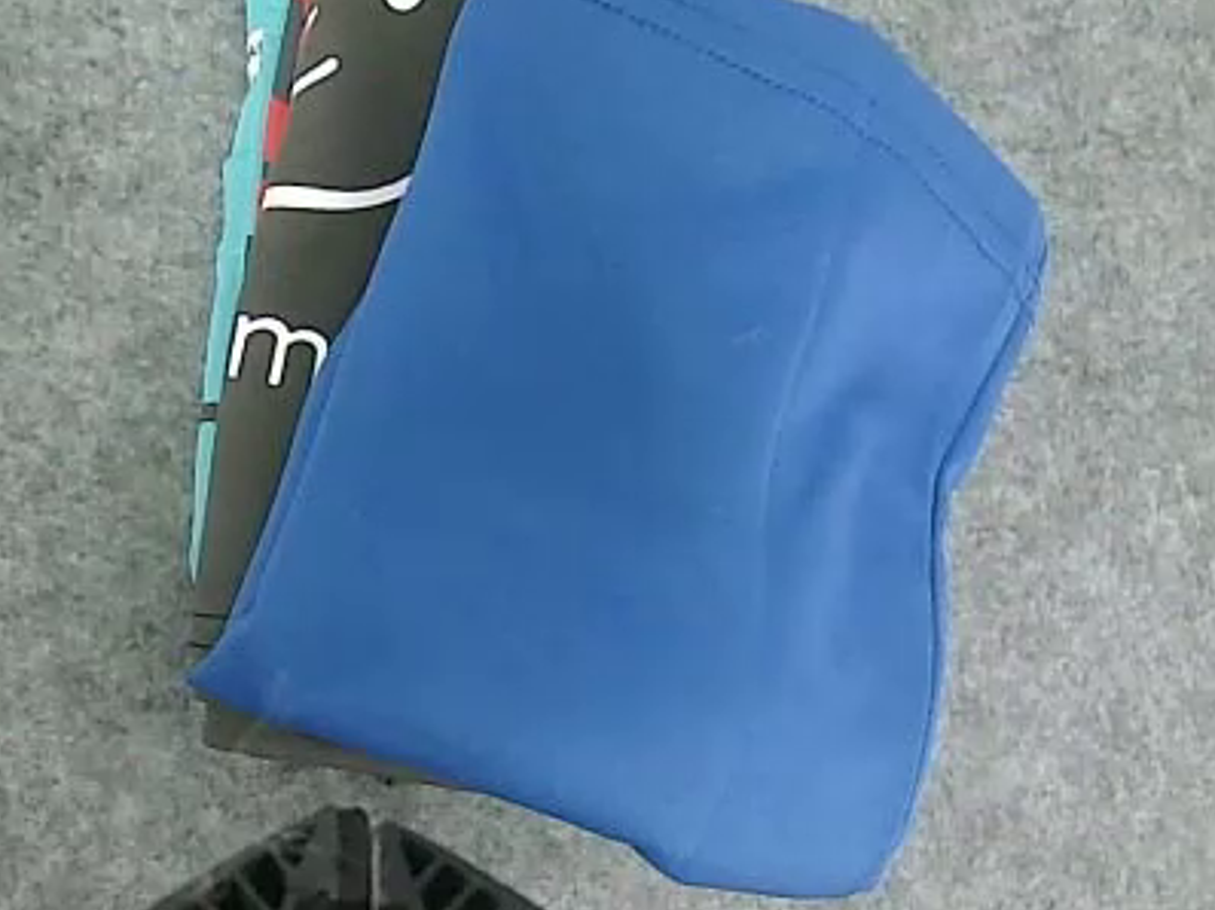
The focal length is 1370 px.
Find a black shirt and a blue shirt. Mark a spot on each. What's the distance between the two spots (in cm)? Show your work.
Black shirt: at (352, 108), depth ≈ 27.8 cm
Blue shirt: at (685, 413), depth ≈ 26.8 cm
Difference in the image plane ≈ 9.1 cm
Depth difference = 27.8 - 26.8 = 1.0 cm
Total distance = sqrt(difference in the image plane^2 + depth difference^2) = sqrt(9.1^2 + 1.0^2) = 9.2 cm
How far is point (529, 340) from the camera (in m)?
0.265
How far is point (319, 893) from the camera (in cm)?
12.1
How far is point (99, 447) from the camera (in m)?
0.308
